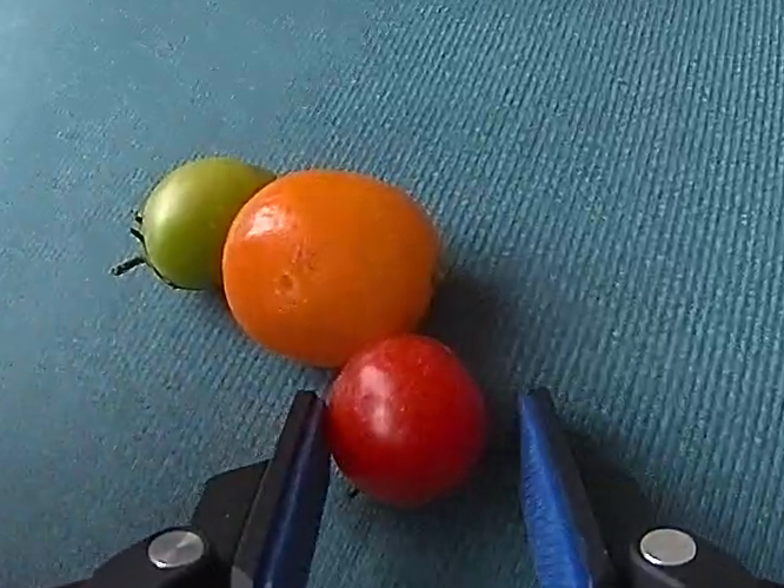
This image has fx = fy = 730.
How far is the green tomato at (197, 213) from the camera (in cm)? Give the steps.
Actual size ≈ 3.0 cm
Endpoints: (164, 281), (226, 156)
Size in the image = √((226 − 164)² + (281 − 156)²) = 140 px
Depth = focal length × actual size / size in the image = 730 × 3.0 / 140 = 15.6 cm
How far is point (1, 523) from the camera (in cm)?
13.4
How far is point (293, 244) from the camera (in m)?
0.126
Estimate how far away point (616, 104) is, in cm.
17.1
